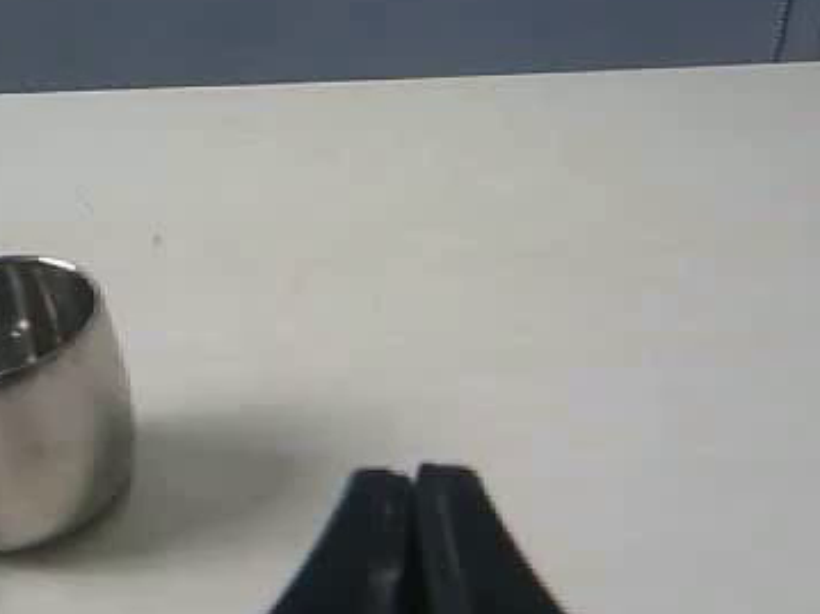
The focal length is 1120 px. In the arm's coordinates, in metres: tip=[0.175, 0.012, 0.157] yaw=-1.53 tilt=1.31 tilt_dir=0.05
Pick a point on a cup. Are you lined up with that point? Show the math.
Cup: at (3, 398)
Going straight down, the gripper lands: below the image
Error right in the image: about -0.119 m
Error up in the image: about 0.161 m
Image right, in the arm's axes = (cos(yaw), sin(yaw)) = (cos(-1.53), sin(-1.53)) = (0.041, -0.999)
Image up, in the arm's axes = (-sin(yaw), cos(yaw)) = (0.999, 0.041)
Move = error right * image right + error up * image up = -0.119 * (0.041, -0.999) + 0.161 * (0.999, 0.041) = (0.156, 0.125) m
New position = tip + move = (0.175, 0.012) + (0.156, 0.125) = (0.331, 0.137) m
Length of the move = sqrt(0.156^2 + 0.125^2) = 0.200 m
Lined up (within 0.02 m)? 0.200 >= 0.02, so no
